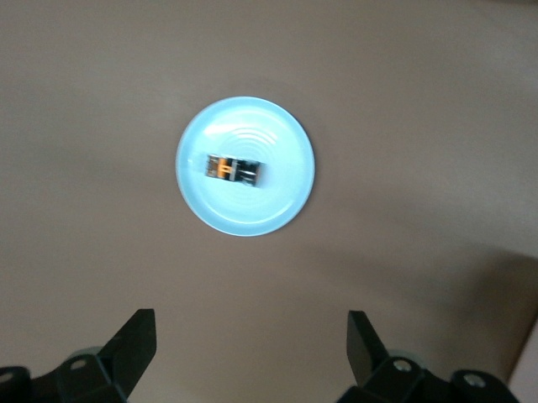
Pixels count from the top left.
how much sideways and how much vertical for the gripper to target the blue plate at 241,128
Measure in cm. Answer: Translate 3 cm left and 14 cm up.
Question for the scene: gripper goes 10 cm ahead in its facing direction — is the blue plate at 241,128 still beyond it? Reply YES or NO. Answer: YES.
